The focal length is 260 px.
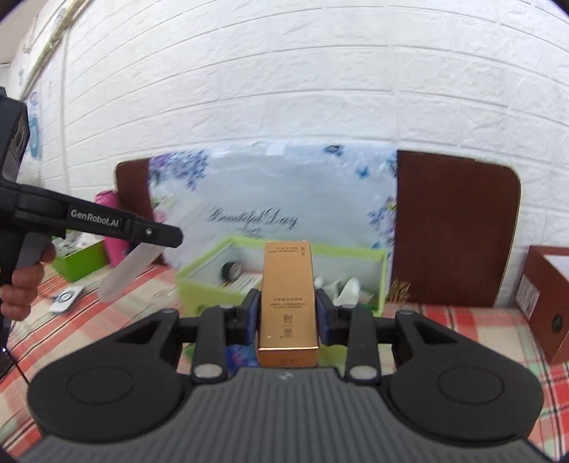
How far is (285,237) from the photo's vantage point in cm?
44.3

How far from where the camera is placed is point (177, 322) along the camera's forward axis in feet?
0.276

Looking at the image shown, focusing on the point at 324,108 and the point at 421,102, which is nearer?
the point at 421,102

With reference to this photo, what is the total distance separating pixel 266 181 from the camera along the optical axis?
0.422 metres

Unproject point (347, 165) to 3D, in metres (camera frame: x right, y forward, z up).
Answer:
(0.092, 0.369, 0.095)

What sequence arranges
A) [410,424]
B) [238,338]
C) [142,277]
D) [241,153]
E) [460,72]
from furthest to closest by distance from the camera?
[142,277]
[241,153]
[460,72]
[238,338]
[410,424]

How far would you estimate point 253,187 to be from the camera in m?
0.433

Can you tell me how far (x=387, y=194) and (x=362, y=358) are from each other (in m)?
0.338

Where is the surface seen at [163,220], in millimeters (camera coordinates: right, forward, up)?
(-264, 531, 22)

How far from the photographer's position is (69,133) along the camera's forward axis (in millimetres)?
639

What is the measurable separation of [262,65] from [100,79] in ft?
1.703

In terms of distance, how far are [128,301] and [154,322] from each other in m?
0.451

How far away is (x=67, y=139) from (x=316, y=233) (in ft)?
2.992

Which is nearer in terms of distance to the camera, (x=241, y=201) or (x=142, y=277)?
(x=241, y=201)

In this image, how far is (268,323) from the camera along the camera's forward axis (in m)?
0.118

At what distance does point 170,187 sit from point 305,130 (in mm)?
292

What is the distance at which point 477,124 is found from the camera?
0.969ft

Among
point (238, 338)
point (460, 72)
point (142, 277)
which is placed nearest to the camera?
point (238, 338)

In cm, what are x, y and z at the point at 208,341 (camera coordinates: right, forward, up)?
(-2.3, 7.1, -3.2)

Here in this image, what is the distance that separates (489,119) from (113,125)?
809 mm

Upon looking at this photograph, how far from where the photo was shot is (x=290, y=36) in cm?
34.8

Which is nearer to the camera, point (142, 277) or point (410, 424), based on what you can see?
point (410, 424)

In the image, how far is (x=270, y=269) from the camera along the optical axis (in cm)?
14.4
